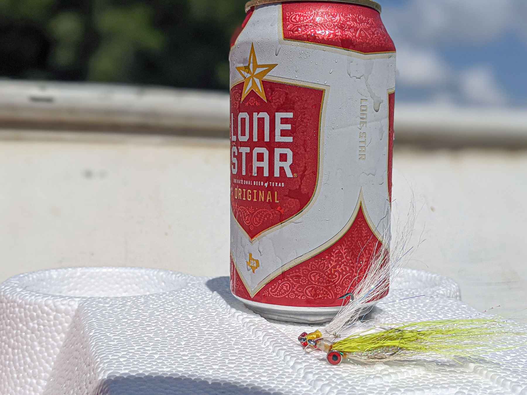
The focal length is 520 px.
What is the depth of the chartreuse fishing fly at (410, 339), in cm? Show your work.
Edge pixels: (302, 346), (523, 334)
Physical span ≈ 7.4 cm
Span in the image = √((523 - 302)² + (346 - 334)²) = 221 px
Distance = focal length · physical span / span in the image = 520 · 7.4 / 221 = 17.4 cm
